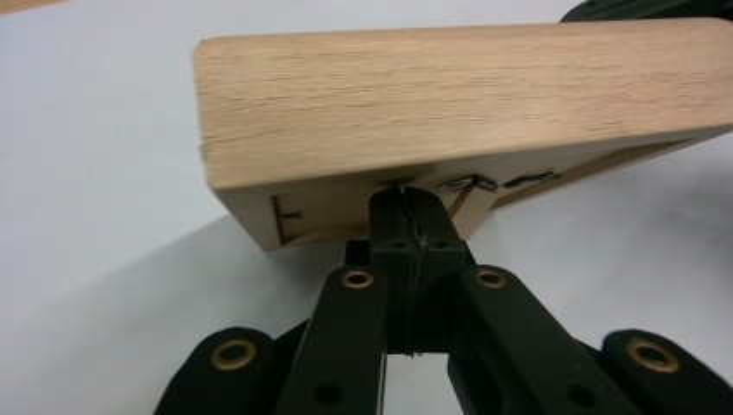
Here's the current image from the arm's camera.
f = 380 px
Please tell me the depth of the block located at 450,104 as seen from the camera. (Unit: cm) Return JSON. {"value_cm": 6.5}
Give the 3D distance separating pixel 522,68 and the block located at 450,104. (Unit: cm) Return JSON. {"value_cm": 1.8}
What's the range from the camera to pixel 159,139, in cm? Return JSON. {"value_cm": 20.0}
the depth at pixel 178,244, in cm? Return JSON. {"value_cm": 16.8}
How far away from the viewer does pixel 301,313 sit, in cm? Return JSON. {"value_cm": 15.7}
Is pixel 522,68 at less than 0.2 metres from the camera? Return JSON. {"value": true}
